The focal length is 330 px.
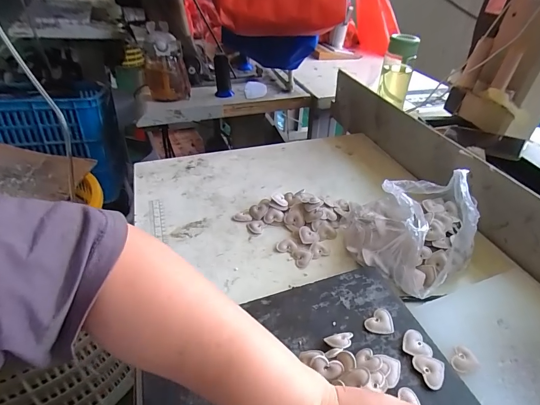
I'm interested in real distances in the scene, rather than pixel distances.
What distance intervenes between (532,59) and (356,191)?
47.7cm

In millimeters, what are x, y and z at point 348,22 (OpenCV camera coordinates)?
(337, -772, 1399)

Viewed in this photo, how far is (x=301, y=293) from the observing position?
0.42 metres

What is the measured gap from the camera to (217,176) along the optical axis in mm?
683

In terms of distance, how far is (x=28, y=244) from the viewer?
21.5 cm

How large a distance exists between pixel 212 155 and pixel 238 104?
1.078ft

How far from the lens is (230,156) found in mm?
739

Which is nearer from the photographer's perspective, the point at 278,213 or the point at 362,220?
the point at 362,220

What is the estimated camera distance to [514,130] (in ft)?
2.40

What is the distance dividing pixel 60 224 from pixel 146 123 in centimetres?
82.2

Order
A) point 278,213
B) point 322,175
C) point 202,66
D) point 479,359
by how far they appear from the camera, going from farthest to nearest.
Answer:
point 202,66 > point 322,175 > point 278,213 > point 479,359

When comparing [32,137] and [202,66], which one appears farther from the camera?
[202,66]

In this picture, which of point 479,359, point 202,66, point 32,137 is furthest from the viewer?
point 202,66

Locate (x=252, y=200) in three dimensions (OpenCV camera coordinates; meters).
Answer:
(-0.030, -0.003, 0.612)

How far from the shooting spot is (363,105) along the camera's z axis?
79.0 centimetres

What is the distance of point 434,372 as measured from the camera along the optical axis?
0.32 metres

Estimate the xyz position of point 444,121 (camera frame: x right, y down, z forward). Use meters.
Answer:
(0.427, -0.199, 0.775)

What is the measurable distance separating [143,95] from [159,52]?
0.18 meters

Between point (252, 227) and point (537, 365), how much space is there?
408 millimetres

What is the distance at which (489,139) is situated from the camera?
708 mm

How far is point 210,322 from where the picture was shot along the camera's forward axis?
0.795 ft

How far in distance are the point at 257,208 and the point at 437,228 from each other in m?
0.29
